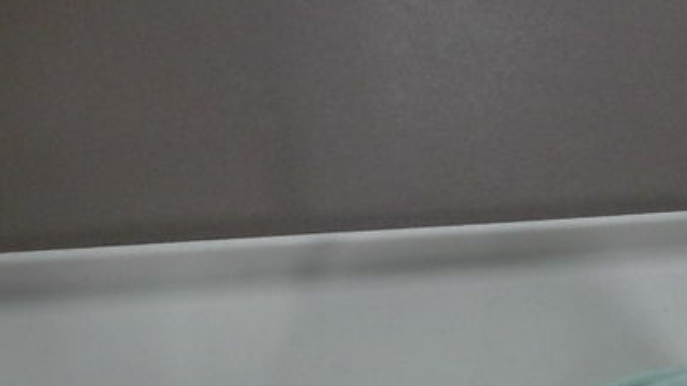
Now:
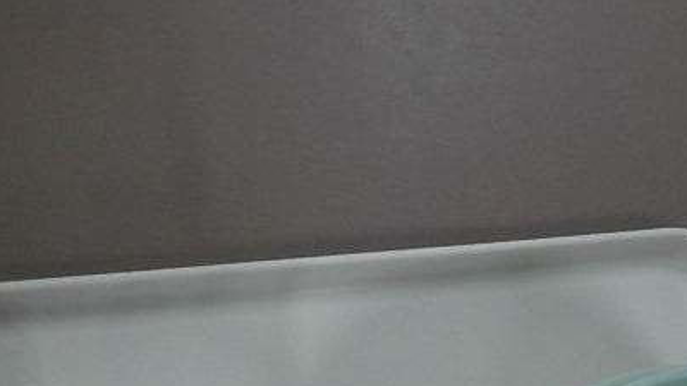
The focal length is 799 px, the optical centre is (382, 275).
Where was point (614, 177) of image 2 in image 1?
[642, 153]
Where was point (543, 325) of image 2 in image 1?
[559, 322]
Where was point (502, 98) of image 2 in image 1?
[511, 61]
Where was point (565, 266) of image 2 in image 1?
[585, 254]
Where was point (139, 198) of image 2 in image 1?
[84, 165]
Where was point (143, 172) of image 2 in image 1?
[89, 135]
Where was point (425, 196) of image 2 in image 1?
[420, 170]
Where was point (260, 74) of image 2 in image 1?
[230, 28]
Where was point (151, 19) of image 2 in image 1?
out of view
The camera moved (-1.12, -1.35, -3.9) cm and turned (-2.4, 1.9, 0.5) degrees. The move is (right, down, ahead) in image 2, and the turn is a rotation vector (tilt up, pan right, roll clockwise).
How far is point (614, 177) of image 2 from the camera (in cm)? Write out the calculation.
In image 1: (642, 153)
Lens distortion: small
Corrected for the turn = (642, 153) rotated by (2.4, -1.9, -0.5) degrees = (614, 118)
Parallax in y = 118 - 177 = -59 px
Pixels from centre = 118 - 275 = -157 px
Depth = (focal length × move down - pixels from centre × move ahead) / parallax = (799 × (-1.35) - (-157) × (-3.9)) / (-59) = (-1078.65 - 612.3) / (-59) = -1690.95 / (-59) = 28.7 cm
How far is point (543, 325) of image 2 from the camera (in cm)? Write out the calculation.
In image 1: (559, 322)
Lens distortion: small
Corrected for the turn = (559, 322) rotated by (2.4, -1.9, -0.5) degrees = (531, 287)
Parallax in y = 287 - 325 = -38 px
Pixels from centre = 287 - 275 = 12 px
Depth = (focal length × move down - pixels from centre × move ahead) / parallax = (799 × (-1.35) - 12 × (-3.9)) / (-38) = (-1078.65 - (-46.8)) / (-38) = -1031.85 / (-38) = 27.2 cm
